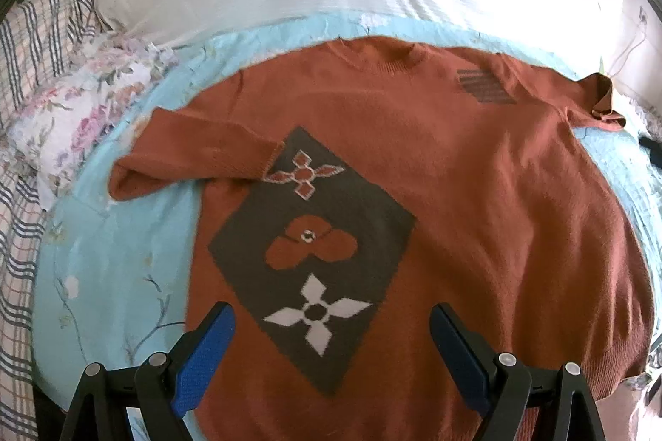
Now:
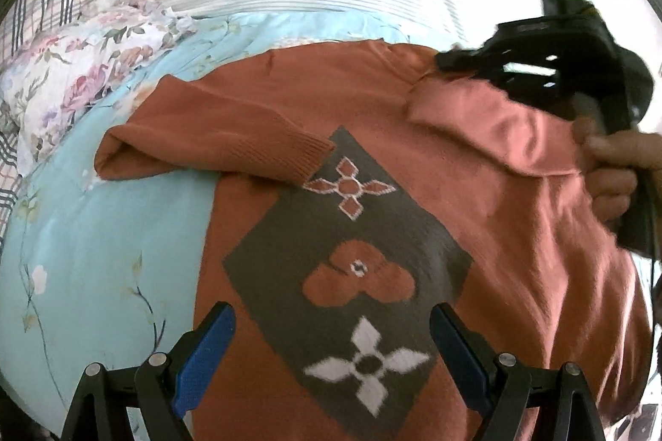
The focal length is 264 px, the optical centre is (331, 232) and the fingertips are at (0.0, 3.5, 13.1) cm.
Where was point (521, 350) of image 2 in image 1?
[474, 303]
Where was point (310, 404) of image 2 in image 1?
[268, 345]
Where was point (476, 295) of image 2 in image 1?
[421, 251]
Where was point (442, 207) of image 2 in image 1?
[389, 178]
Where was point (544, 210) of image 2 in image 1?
[502, 166]
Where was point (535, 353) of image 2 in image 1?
[488, 304]
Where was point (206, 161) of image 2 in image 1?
[192, 173]
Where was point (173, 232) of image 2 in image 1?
[174, 231]
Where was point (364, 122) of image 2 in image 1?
[320, 118]
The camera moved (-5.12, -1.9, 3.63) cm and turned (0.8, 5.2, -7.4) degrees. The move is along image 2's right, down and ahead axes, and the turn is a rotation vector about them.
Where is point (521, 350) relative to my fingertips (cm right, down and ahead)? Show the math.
Match in image 1: (474, 303)
Lens distortion: too large to triangulate
Depth by eye: about 12.7 cm
Right of the camera: about 12.5 cm
Down from the camera: about 7.8 cm
From the fingertips = (right, down, depth) - fingertips = (12.5, 7.8, 12.7) - (0.0, 3.5, 13.1) = (12.5, 4.3, -0.4) cm
Would the fingertips close on that exact spot? no
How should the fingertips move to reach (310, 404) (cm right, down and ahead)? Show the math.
Match in image 1: (268, 345)
Lens distortion: too large to triangulate
Depth by eye: about 11.3 cm
Right of the camera: about -1.1 cm
Down from the camera: about 8.7 cm
From the fingertips = (right, down, depth) - fingertips = (-1.1, 8.7, 11.3) - (0.0, 3.5, 13.1) = (-1.1, 5.2, -1.8) cm
Would the fingertips close on that exact spot? no
